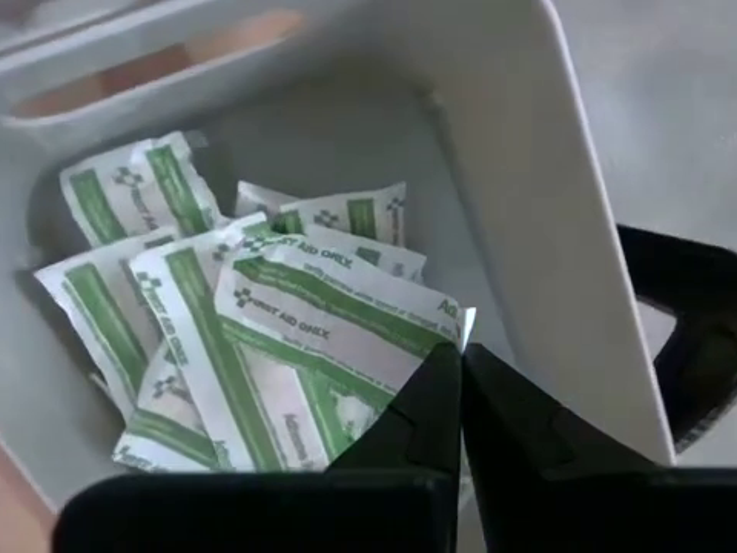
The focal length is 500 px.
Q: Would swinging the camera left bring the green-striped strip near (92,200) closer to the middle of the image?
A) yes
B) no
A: A
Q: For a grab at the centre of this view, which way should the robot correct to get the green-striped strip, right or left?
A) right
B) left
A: B
